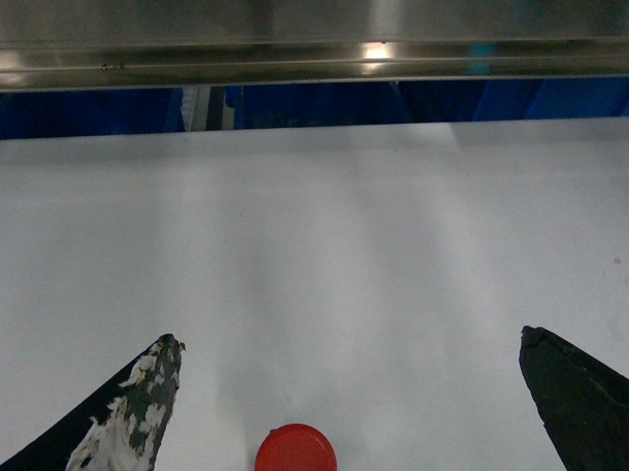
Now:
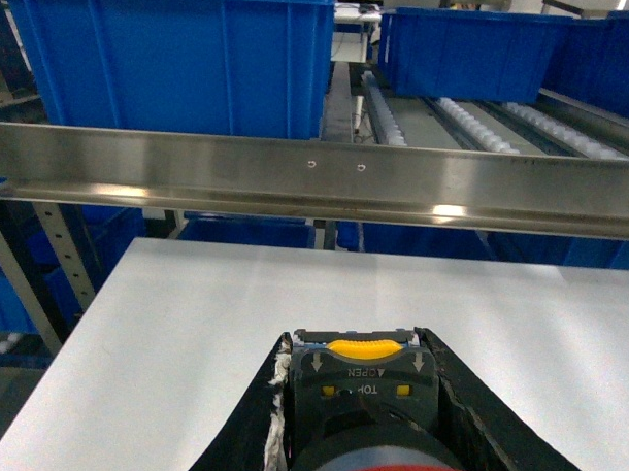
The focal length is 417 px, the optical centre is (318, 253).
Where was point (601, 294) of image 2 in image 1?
[503, 159]
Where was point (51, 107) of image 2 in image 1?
out of view
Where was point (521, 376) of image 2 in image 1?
[375, 304]
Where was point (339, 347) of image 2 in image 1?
moved
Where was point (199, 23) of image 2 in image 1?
out of view
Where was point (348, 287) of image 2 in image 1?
[137, 193]
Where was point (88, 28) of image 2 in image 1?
out of view
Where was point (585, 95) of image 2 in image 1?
out of view
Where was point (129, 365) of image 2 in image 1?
out of view
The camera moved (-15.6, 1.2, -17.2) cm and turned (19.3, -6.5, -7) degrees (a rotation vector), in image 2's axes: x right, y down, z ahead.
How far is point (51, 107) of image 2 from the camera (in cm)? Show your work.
Same point in image 1: out of view, so can't triangulate
Estimated depth ≈ 48.1 cm
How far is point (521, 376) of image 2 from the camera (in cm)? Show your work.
Same point in image 1: (375, 304)
Lens distortion: small
Without the rotation = (375, 304) rotated by (-19.3, 6.5, 7) degrees = (417, 473)
Parallax in x = 417 - 521 = -104 px
Pixels from centre = 417 - 318 = 99 px
Depth = (focal length × move right - pixels from centre × move ahead) / parallax = (417 × (-15.6) - 99 × (-17.2)) / (-104) = (-6505.2 - (-1702.8)) / (-104) = -4802.4 / (-104) = 46.2 cm
